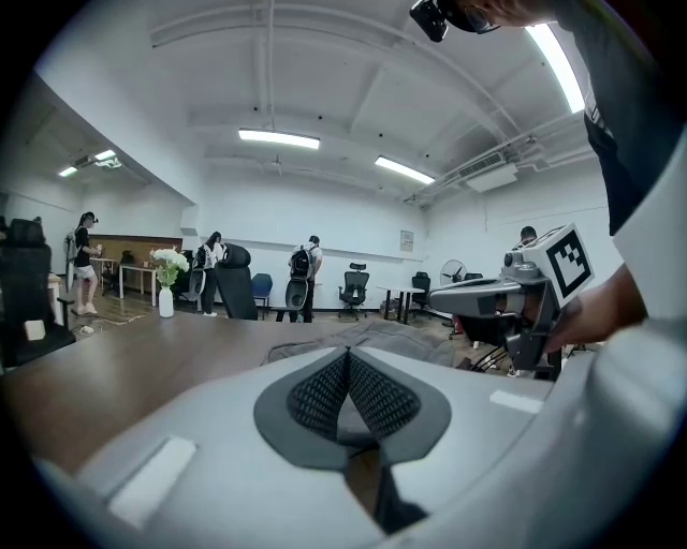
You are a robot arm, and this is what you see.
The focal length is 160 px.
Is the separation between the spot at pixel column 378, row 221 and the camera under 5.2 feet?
Nope.
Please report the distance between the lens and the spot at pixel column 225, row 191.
~9.0 feet.
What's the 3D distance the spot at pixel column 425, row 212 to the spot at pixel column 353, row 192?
~7.0 feet.
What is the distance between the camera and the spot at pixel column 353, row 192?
~11.5 feet.
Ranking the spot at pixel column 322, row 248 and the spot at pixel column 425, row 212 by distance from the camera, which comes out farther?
The spot at pixel column 425, row 212.
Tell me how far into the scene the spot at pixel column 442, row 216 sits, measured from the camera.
~11.7 feet.
